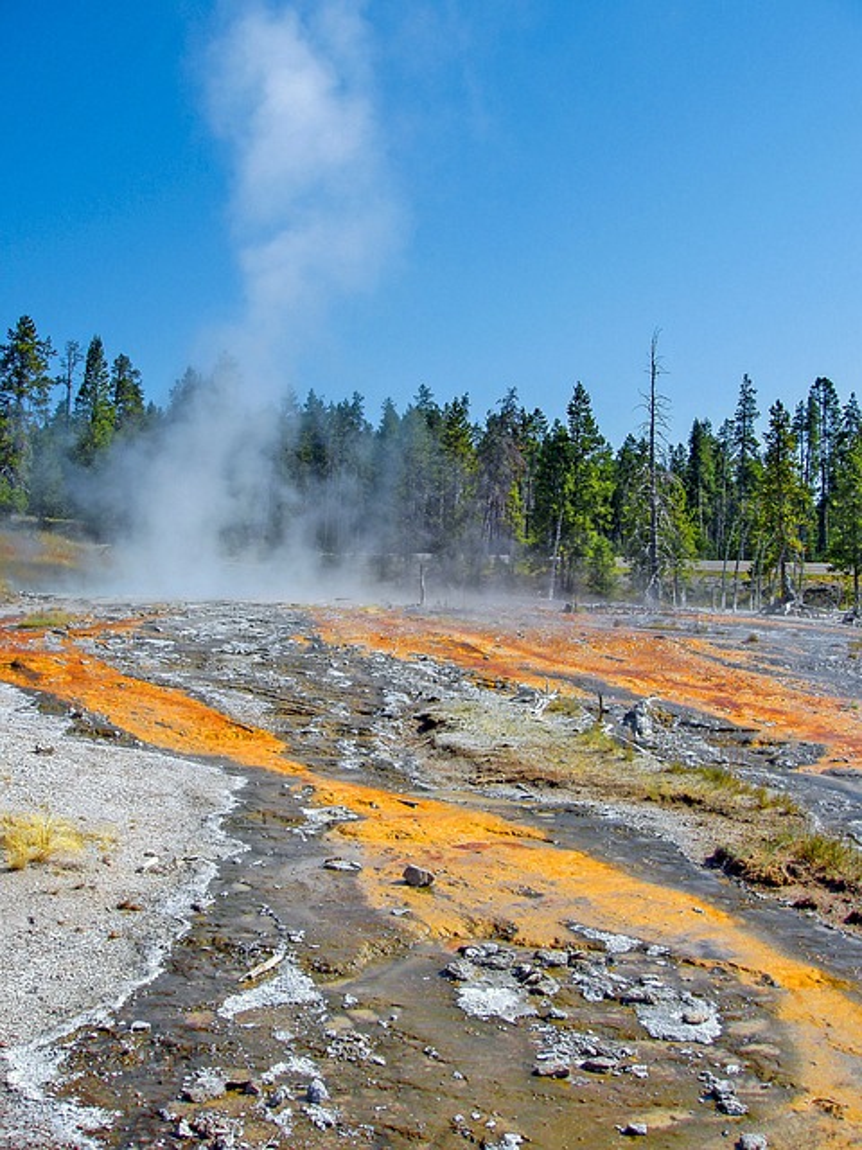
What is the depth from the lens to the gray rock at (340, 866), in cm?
901.2
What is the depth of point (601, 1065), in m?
5.65
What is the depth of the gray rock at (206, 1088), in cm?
509.6
